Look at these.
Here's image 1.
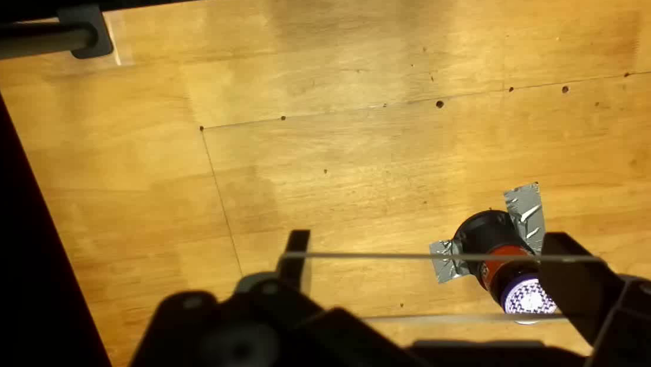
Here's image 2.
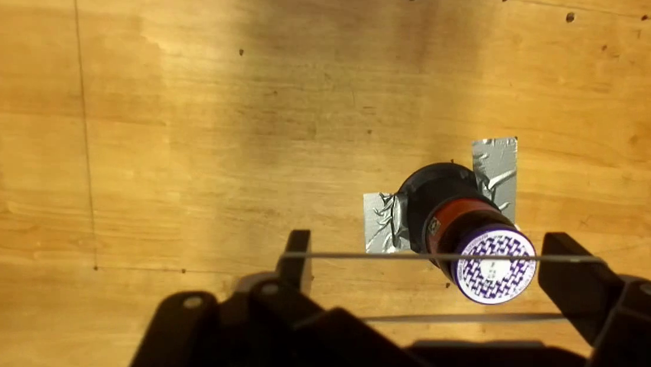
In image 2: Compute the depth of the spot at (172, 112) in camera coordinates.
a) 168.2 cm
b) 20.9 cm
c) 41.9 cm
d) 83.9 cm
c)
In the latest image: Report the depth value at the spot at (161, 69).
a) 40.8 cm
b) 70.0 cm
a)
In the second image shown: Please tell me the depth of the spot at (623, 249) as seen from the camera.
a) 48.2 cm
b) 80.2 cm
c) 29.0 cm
a)
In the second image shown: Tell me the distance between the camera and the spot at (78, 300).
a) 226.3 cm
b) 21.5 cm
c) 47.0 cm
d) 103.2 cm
c)
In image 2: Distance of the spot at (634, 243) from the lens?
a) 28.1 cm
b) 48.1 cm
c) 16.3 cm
b)
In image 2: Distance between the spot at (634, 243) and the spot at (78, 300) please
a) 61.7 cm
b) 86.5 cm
a)
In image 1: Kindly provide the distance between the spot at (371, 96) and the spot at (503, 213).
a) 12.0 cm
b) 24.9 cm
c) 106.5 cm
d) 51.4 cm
b)
